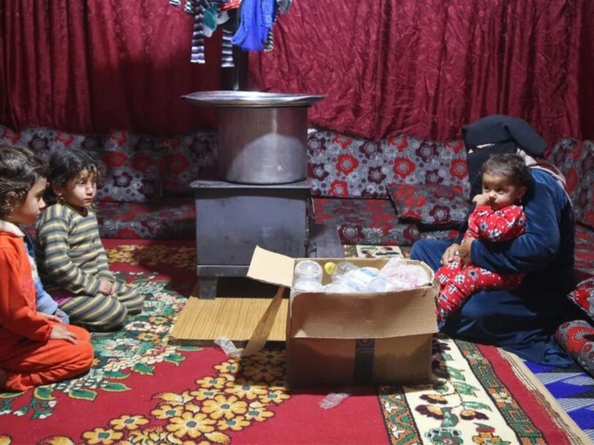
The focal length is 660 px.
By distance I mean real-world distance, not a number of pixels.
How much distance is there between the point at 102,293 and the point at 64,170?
1.64ft

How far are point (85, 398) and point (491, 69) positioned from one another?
311 cm

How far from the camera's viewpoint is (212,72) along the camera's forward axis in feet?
13.4

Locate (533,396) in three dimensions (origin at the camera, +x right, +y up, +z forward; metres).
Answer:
(0.74, -0.55, 2.09)

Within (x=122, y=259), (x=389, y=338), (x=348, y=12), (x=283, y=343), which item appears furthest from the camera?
(x=348, y=12)

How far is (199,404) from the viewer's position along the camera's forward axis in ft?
6.55

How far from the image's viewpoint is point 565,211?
239cm

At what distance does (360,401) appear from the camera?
79.8 inches

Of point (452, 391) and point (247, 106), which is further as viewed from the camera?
point (247, 106)

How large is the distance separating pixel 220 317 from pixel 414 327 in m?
0.92

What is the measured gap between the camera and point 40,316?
2031mm

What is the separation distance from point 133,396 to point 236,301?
884mm

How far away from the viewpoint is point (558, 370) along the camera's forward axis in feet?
7.47

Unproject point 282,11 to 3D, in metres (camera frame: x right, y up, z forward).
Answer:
(-0.08, 1.10, 3.41)

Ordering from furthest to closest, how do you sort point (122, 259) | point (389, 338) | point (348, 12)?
point (348, 12), point (122, 259), point (389, 338)

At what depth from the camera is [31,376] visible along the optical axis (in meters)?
2.04

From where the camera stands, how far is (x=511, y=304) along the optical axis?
241 cm

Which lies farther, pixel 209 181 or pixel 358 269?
pixel 209 181

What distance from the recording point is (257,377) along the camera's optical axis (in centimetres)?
218

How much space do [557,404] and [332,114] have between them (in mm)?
2497

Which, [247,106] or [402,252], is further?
[402,252]

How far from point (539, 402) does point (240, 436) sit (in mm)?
933

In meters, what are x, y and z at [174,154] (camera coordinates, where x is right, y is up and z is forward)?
(-0.78, 0.44, 4.16)
